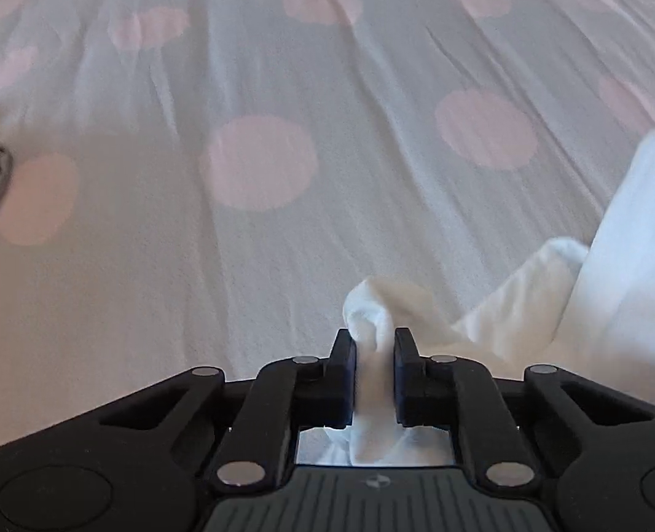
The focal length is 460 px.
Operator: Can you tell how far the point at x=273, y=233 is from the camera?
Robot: 9.5 inches
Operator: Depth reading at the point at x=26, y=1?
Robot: 15.8 inches
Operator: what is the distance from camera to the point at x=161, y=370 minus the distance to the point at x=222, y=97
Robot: -3.3 inches
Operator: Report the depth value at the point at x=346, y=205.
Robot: 9.8 inches
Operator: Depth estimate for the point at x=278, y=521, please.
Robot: 2.2 inches
